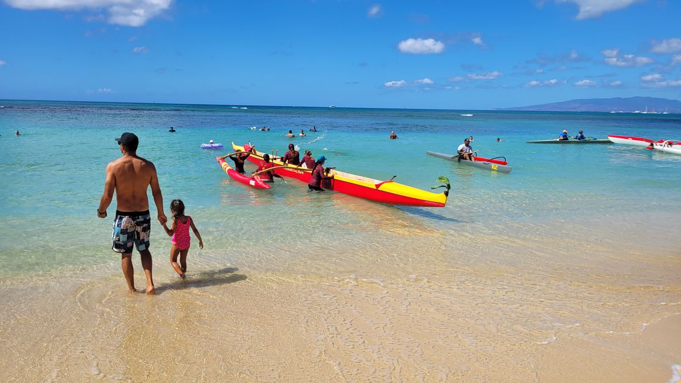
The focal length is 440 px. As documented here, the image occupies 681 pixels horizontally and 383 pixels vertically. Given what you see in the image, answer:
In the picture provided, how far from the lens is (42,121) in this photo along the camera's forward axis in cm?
4416

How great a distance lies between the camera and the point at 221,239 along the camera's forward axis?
771 cm

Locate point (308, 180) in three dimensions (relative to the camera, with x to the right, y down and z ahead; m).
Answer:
(-0.95, -0.33, 13.41)

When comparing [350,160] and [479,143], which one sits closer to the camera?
[350,160]

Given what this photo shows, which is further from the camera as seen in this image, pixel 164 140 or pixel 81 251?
pixel 164 140

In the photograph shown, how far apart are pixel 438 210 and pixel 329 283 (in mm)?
5528

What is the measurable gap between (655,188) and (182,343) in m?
15.2

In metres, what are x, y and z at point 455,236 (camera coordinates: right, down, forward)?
(2.13, 0.83, 8.18)

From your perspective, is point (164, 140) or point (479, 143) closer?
point (164, 140)

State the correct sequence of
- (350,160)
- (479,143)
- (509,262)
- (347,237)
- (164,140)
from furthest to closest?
(479,143), (164,140), (350,160), (347,237), (509,262)

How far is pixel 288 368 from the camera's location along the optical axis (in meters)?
3.75

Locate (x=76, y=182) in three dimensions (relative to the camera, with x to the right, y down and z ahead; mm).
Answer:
(-7820, -253, 13133)

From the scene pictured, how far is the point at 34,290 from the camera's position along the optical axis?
5.35 meters

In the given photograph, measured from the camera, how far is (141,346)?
4.06 metres

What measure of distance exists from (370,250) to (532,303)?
108 inches

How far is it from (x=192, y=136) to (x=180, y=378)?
30.8 metres

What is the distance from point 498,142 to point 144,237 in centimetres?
3490

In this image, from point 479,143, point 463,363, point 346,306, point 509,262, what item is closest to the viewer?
point 463,363

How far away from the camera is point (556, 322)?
4.66m

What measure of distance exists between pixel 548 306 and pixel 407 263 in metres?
2.05

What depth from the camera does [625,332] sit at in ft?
14.6

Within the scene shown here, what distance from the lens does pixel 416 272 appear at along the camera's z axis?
6.15 metres

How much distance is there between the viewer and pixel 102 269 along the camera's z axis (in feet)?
19.9
